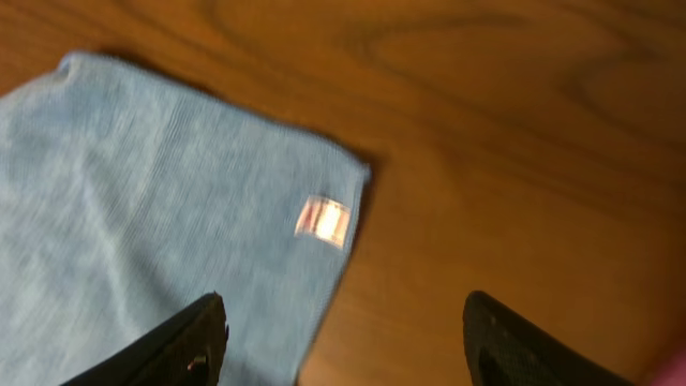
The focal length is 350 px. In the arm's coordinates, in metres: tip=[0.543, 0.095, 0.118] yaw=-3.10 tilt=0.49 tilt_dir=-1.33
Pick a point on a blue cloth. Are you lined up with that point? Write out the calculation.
Blue cloth: at (158, 183)
Where the gripper would land: (361, 256)
Offset right in the image ≈ -0.139 m
Offset up in the image ≈ 0.046 m
Image right, in the arm's axes = (cos(yaw), sin(yaw)) = (cos(-3.10), sin(-3.10)) = (-0.999, -0.042)
Image up, in the arm's axes = (-sin(yaw), cos(yaw)) = (0.042, -0.999)
Move = offset right × image right + offset up × image up = -0.139 × (-0.999, -0.042) + 0.046 × (0.042, -0.999) = (0.141, -0.040) m
Goal = tip + move = (0.543, 0.095) + (0.141, -0.040) = (0.684, 0.055) m
Length of the move = √(0.141² + (-0.040)²) = 0.147 m
Lined up (within 0.02 m)? 0.147 ≥ 0.02, so no
